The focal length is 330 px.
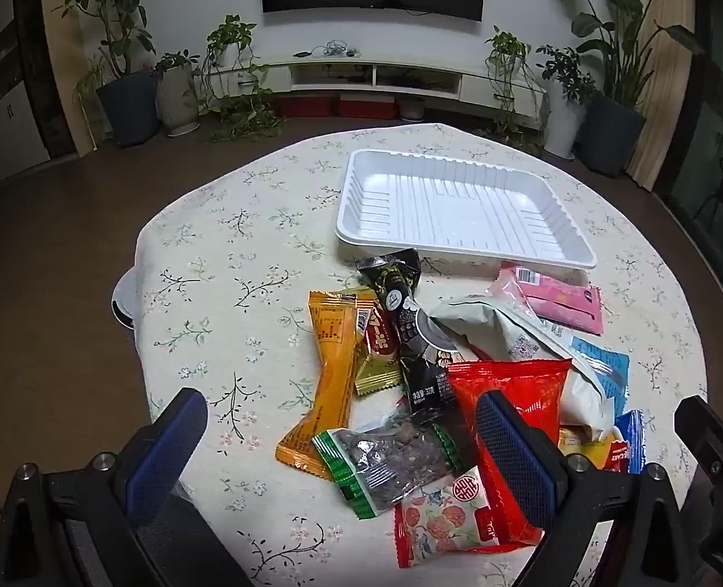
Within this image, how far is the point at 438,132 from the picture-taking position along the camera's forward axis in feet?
1.80

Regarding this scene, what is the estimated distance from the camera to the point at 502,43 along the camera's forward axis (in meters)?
1.34

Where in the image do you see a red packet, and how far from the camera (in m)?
(509, 383), 0.163 m

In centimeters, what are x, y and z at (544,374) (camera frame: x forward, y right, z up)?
(16.3, 10.7, -4.6)

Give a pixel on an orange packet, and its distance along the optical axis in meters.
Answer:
[332,378], 0.186 meters

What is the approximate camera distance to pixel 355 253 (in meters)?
0.31

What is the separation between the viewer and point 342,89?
1.68m

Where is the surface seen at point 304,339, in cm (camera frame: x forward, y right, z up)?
(24.3, -4.3, -3.5)

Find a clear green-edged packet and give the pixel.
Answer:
(393, 463)

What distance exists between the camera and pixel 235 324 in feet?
0.82

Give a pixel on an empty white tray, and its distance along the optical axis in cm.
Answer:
[462, 209], 37.3 cm

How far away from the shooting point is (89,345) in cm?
78.7

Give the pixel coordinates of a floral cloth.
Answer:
(224, 288)

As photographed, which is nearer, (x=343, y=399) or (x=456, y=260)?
(x=343, y=399)

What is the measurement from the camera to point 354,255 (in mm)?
310

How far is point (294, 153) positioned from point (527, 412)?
0.46 m

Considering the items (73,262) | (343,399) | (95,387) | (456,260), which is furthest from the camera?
(73,262)

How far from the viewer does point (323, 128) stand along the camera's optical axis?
1730 millimetres

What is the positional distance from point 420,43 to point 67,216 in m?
2.39

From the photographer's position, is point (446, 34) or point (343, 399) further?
point (446, 34)

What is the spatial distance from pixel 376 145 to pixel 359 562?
0.53 meters

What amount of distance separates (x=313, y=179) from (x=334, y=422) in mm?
323
